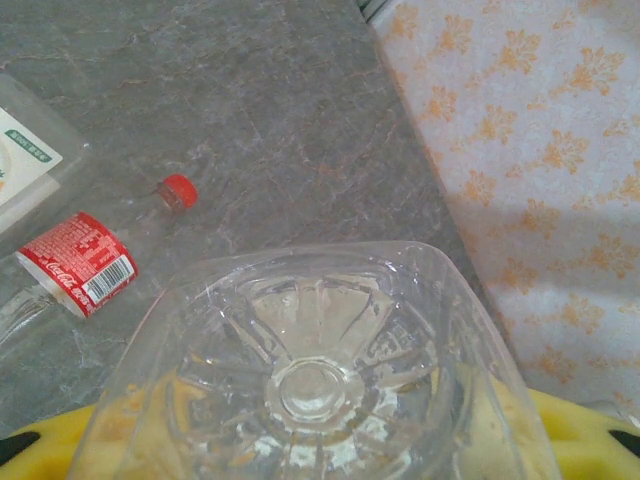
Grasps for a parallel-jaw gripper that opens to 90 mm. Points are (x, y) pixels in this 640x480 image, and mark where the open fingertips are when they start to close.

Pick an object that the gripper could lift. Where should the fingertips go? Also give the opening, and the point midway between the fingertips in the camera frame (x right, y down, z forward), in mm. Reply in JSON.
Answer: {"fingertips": [[145, 214], [197, 187]], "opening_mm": 54, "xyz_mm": [-125, -35, 344]}

